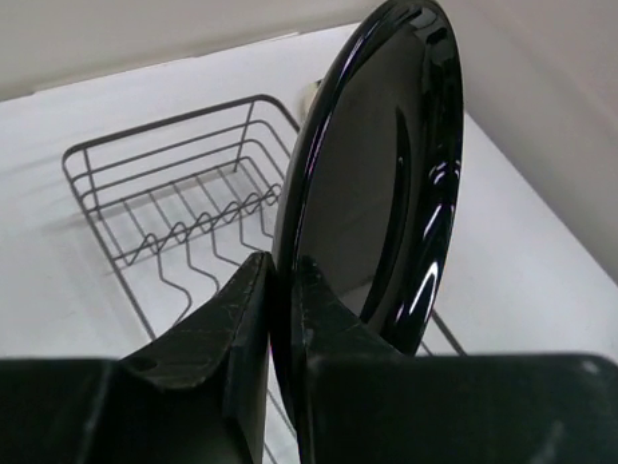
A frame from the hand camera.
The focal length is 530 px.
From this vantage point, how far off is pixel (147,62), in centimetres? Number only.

69.5

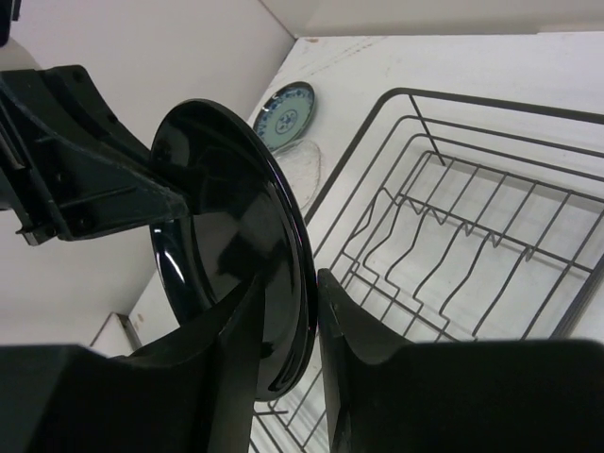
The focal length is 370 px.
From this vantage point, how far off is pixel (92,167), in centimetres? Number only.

21.7

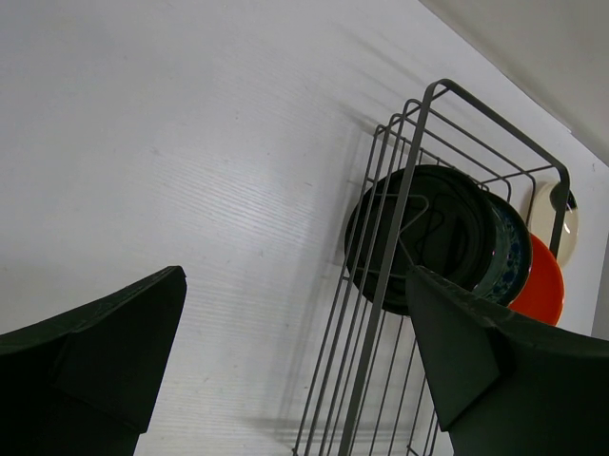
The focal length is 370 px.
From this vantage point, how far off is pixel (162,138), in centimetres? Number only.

31.5

